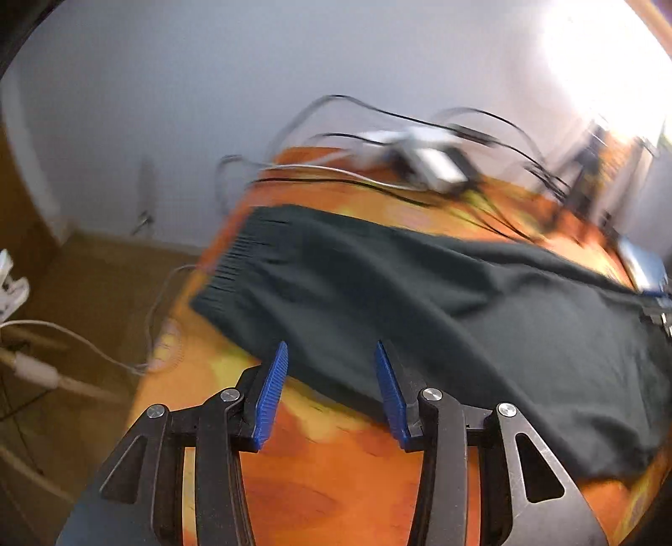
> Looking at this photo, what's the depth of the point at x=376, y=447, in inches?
5.0 inches.
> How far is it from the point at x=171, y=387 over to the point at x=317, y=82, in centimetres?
40.4 centimetres.
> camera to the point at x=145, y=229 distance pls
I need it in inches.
24.5 inches.
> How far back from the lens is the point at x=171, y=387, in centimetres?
14.6 centimetres.
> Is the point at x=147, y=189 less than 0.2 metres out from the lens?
No.
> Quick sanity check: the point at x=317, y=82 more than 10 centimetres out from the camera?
Yes.
